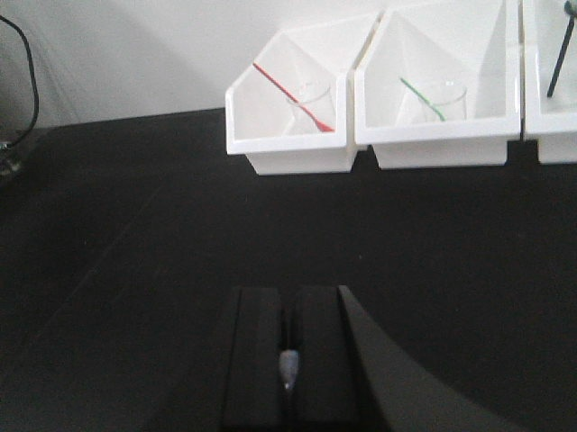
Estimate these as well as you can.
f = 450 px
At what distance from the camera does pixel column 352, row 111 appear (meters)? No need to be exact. 0.47 meters
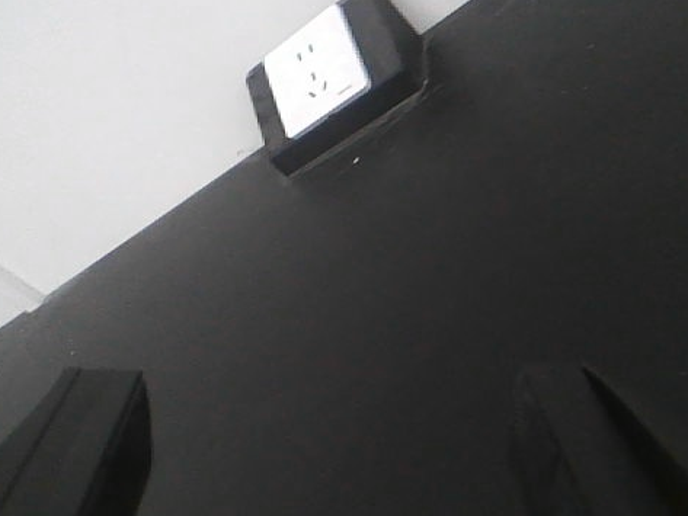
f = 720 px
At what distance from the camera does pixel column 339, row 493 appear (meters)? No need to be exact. 0.34 meters
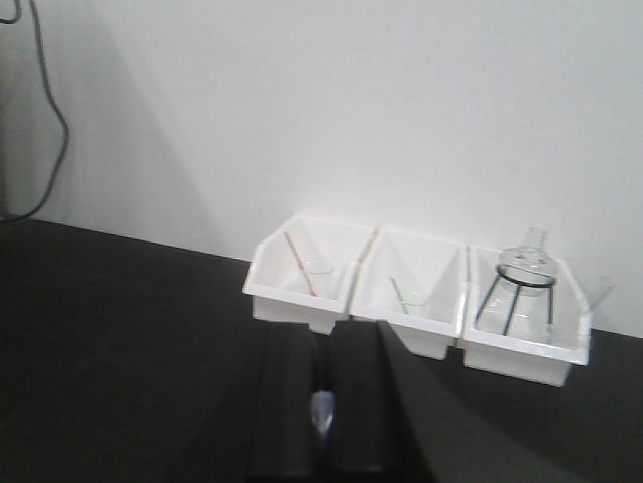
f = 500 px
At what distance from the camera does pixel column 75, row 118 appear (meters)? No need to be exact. 0.96 meters
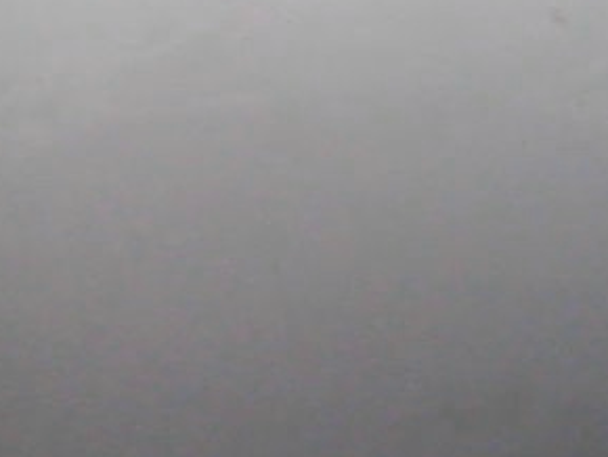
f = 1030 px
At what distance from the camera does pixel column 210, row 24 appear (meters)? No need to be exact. 0.62 meters
